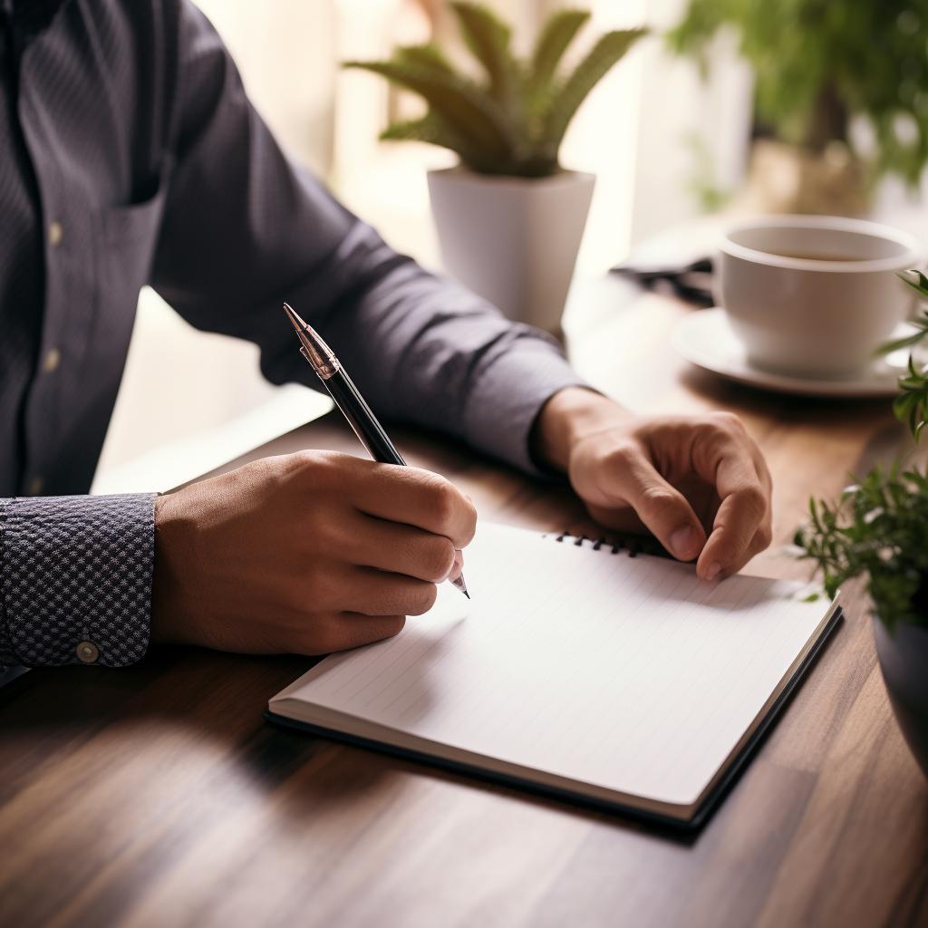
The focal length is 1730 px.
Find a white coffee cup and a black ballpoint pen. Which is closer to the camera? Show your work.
White coffee cup: pixel (814, 291), depth: about 87.9 cm
Black ballpoint pen: pixel (348, 400), depth: about 64.7 cm
Compare the depths: 64.7 < 87.9
Answer: black ballpoint pen
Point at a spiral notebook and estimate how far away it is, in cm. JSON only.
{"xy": [575, 677], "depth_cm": 60.2}
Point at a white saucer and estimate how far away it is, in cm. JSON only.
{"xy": [736, 366], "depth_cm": 92.7}
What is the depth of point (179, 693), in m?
0.608
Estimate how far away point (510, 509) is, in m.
0.761
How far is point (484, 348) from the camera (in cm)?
86.3
